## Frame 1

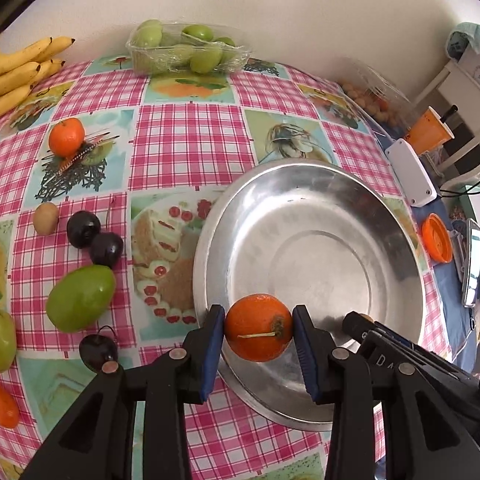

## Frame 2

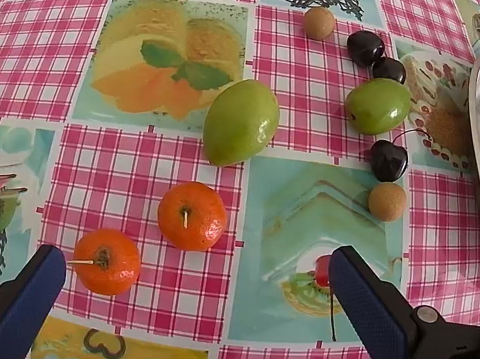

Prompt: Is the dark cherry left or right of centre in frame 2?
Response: right

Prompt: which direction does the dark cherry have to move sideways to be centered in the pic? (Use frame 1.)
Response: right

